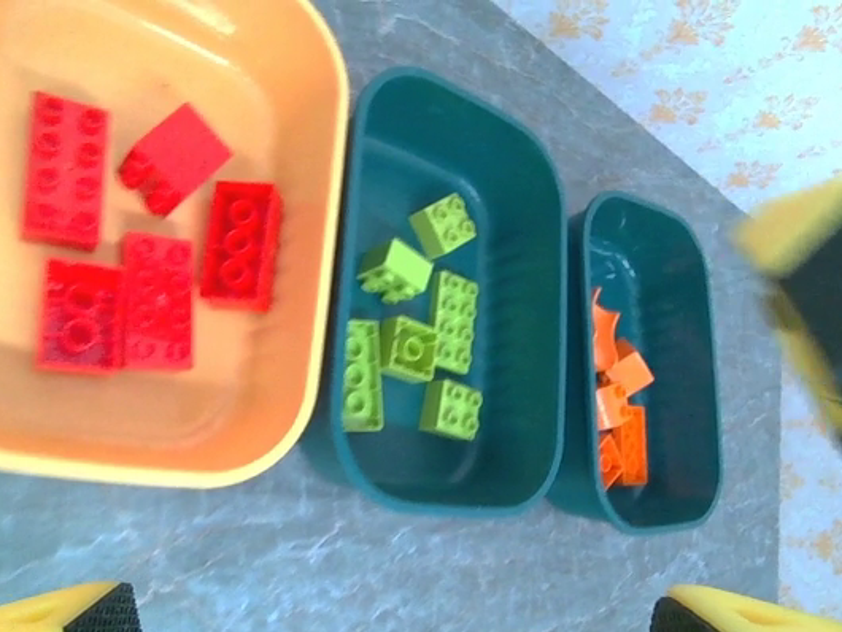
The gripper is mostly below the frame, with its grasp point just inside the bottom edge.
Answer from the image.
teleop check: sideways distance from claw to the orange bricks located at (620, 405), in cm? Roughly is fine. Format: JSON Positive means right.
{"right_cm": 17}
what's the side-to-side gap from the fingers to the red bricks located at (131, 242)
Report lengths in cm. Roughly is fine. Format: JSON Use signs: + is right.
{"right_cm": -12}
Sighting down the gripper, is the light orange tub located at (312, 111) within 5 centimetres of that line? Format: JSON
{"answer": false}
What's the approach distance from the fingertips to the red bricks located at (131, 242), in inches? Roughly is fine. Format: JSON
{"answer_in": 9}
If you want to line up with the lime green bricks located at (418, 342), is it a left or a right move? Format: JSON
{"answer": "right"}
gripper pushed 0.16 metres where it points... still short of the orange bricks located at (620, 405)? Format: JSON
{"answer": true}
